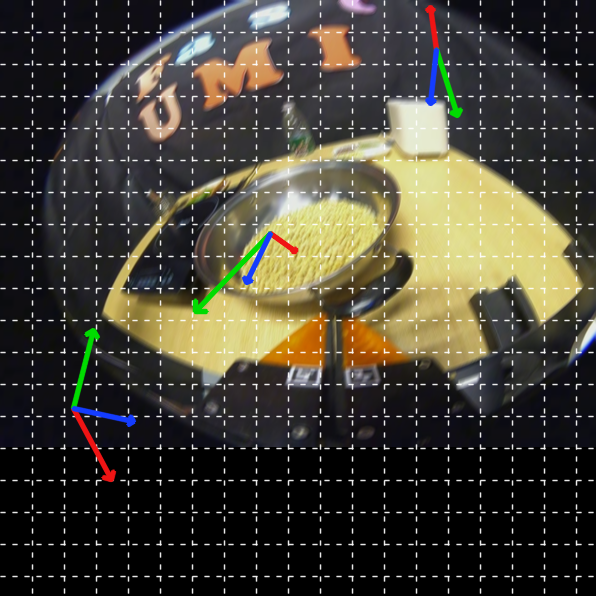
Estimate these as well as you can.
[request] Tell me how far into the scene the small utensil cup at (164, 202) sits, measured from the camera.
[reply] About 728mm.
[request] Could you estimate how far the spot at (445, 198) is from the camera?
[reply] Estimated at 256mm.
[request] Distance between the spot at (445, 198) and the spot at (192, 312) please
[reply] It comes to 448mm.
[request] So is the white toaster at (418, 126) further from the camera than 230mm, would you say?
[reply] Yes.
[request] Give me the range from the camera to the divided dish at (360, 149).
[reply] Looks like 527mm.
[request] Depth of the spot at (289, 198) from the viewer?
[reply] The camera is 350mm from the spot at (289, 198).
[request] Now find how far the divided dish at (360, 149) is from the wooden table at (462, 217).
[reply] Roughly 399mm.
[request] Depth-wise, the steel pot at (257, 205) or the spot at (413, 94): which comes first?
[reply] Pretty sure it's the steel pot at (257, 205).
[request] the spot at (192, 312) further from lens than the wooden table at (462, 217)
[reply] Yes.
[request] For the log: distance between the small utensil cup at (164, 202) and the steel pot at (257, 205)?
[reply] Somewhere around 648mm.
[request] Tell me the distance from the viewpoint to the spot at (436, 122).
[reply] The camera is 321mm from the spot at (436, 122).
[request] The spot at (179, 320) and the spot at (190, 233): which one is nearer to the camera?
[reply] The spot at (179, 320), I think.
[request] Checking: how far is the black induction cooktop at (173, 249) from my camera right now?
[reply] Around 341mm.
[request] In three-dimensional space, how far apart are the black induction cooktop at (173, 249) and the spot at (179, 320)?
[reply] Approximately 162mm.
